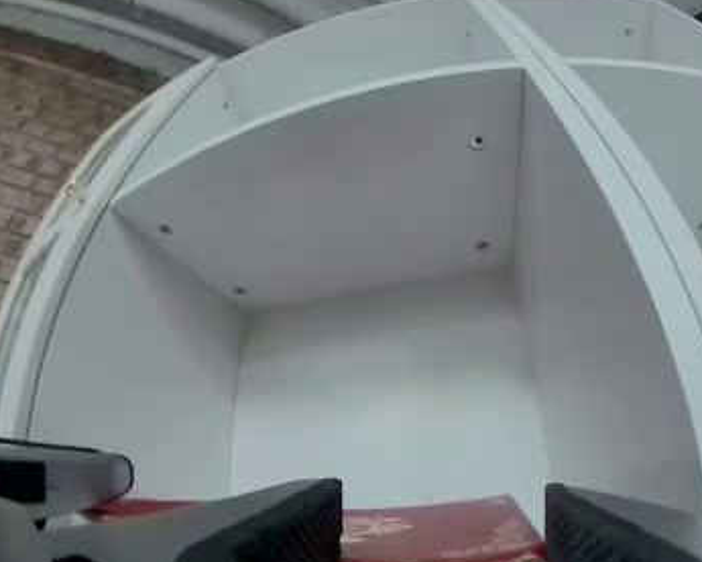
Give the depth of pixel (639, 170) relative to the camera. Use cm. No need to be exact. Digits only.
10

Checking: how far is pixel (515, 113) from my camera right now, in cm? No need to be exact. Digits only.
21

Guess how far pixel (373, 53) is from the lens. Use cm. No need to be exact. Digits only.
46

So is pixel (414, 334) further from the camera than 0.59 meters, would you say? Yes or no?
No.

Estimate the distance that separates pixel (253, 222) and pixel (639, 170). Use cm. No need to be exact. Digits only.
33

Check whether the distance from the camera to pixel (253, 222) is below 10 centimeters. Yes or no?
No.

